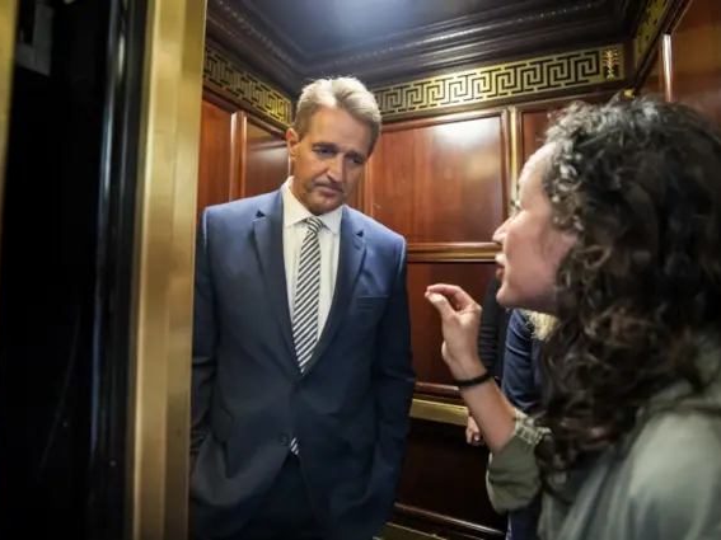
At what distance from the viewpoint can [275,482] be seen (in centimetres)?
96

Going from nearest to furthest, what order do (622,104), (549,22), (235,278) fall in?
(622,104), (235,278), (549,22)

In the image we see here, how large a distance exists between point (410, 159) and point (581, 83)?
0.78 meters

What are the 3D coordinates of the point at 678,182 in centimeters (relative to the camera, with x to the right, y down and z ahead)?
(37, -10, 56)

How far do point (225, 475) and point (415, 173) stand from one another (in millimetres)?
1666

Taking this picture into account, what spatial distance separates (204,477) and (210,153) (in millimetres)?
1357

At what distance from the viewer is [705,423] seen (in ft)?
1.52

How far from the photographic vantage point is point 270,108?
91.5 inches

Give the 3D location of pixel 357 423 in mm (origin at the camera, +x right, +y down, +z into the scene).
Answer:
(-5, 323, 1039)

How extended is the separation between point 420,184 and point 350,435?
1.49 m

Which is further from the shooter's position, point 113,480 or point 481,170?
point 481,170

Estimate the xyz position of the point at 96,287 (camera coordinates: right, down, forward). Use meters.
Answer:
(-0.17, 0.01, 0.32)

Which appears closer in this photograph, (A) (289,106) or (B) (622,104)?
(B) (622,104)

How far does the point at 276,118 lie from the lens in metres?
2.36

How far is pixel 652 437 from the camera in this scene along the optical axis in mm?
484

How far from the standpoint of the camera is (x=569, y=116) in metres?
0.72

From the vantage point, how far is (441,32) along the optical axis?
6.80ft

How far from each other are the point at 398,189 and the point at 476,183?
37 centimetres

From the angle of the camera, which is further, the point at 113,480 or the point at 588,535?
the point at 588,535

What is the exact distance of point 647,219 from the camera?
56 cm

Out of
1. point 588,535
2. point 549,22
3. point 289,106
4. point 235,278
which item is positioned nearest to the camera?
point 588,535

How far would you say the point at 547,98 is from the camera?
6.72 ft

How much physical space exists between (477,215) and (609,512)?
1.75 meters
